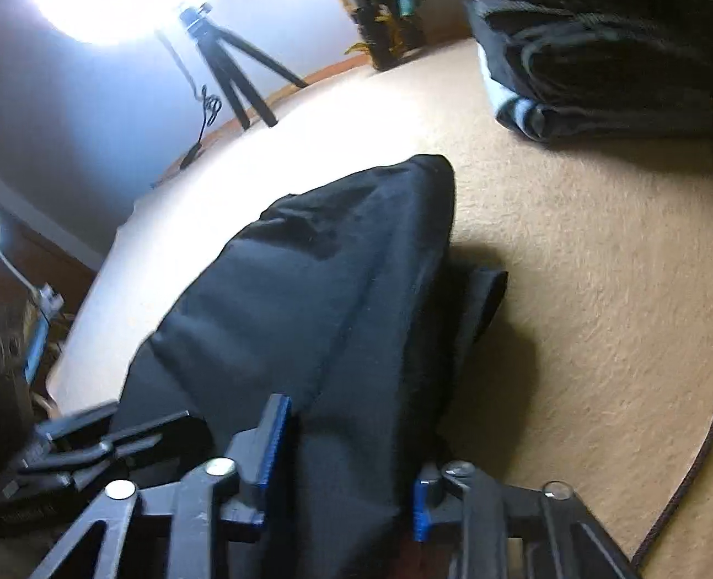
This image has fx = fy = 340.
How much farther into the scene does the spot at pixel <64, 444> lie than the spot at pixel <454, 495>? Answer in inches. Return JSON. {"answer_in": 2.1}
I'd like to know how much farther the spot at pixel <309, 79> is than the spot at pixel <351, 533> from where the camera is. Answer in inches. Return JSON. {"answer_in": 13.5}
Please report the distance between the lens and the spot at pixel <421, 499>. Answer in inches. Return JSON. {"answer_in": 2.7}
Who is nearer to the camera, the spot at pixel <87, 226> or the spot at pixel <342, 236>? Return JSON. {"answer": "spot at pixel <342, 236>"}
